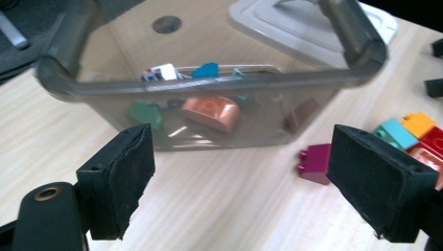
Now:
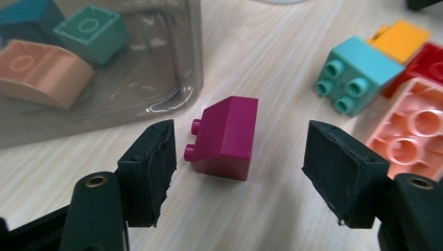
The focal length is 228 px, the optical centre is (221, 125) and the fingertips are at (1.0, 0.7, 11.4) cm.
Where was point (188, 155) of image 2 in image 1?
[302, 170]
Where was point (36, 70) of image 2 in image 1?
[217, 110]
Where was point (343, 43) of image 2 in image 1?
[386, 121]
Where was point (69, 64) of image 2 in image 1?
[233, 109]
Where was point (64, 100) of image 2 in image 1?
[226, 128]
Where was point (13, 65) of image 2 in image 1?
[205, 106]
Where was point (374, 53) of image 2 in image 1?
[402, 130]
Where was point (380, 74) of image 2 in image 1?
[405, 142]
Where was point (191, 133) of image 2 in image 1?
[298, 157]
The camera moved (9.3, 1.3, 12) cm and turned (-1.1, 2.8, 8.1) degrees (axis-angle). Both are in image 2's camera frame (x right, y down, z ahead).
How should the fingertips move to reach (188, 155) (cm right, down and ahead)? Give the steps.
Same point in image 1: (302, 170)
Lens distortion: small
Corrected for the turn = (302, 170) rotated by (1.1, -2.8, -8.1) degrees = (295, 154)
Parallax in x = 295 - 188 = 107 px
Pixels from centre = 295 - 221 = 74 px
Depth = (focal length * move right - pixels from centre * move ahead) / parallax = (228 * 9.3 - 74 * 12) / 107 = (2120.4 - 888) / 107 = 1232.4 / 107 = 11.5 cm
Right of the camera = (x - centre x) * depth / focal length = (188 - 221) * 11.5 / 228 = -1.7 cm
Down from the camera = (y - centre y) * depth / focal length = (155 - 125) * 11.5 / 228 = 1.5 cm
From the fingertips = (right, down, depth) - fingertips = (-1.7, 1.5, 11.5) - (1.0, 0.7, 11.4) = (-2.7, 0.8, 0.1) cm
Between the fingers? maybe
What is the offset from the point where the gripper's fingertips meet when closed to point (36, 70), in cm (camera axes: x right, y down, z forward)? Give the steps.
Same point in image 1: (217, 110)
Lens distortion: small
Corrected for the turn = (217, 110) rotated by (1.1, -2.8, -8.1) degrees = (203, 107)
Parallax in x = 203 - 36 = 167 px
Pixels from centre = 203 - 221 = -18 px
Depth = (focal length * move right - pixels from centre * move ahead) / parallax = (228 * 9.3 - (-18) * 12) / 167 = (2120.4 - (-216)) / 167 = 2336.4 / 167 = 14.0 cm
Right of the camera = (x - centre x) * depth / focal length = (36 - 221) * 14.0 / 228 = -11.4 cm
Down from the camera = (y - centre y) * depth / focal length = (70 - 125) * 14.0 / 228 = -3.4 cm
From the fingertips = (right, down, depth) - fingertips = (-11.4, -3.4, 14.0) - (1.0, 0.7, 11.4) = (-12.4, -4.1, 2.6) cm
Between the fingers? no
